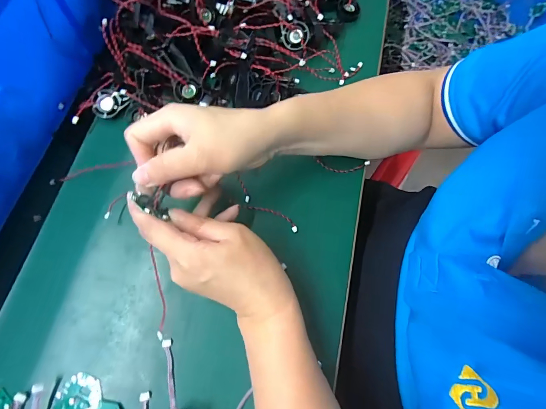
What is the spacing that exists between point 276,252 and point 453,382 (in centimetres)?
16.7

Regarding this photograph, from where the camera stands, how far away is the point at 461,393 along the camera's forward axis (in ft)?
0.640

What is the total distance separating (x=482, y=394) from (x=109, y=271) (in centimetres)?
29.5

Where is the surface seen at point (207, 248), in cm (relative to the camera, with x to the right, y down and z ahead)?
(-4.6, 3.1, 22.7)

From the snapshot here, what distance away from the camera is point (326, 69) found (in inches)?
15.19

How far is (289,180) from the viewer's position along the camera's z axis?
1.114 ft

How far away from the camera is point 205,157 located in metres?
0.235

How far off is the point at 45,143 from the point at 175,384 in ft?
0.912

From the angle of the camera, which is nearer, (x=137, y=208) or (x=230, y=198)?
(x=137, y=208)

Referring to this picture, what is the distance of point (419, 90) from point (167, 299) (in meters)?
0.316

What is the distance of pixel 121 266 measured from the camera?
29.8 centimetres

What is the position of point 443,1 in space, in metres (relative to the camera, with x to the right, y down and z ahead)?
(0.403, -0.481, 0.771)

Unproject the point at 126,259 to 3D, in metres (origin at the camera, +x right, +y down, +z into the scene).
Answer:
(-0.138, 0.052, 0.300)

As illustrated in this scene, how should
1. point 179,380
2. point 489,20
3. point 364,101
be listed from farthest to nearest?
point 489,20
point 364,101
point 179,380

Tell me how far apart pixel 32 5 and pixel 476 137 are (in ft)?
1.373

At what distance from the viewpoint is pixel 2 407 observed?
25.3cm

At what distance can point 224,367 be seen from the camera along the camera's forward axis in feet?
0.958

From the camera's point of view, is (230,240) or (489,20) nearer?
(230,240)

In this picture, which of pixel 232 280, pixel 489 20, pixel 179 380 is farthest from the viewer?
pixel 489 20

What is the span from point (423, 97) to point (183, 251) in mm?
274

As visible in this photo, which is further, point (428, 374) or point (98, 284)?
point (98, 284)

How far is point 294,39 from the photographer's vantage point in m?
0.374

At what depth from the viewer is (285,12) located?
36.2 centimetres
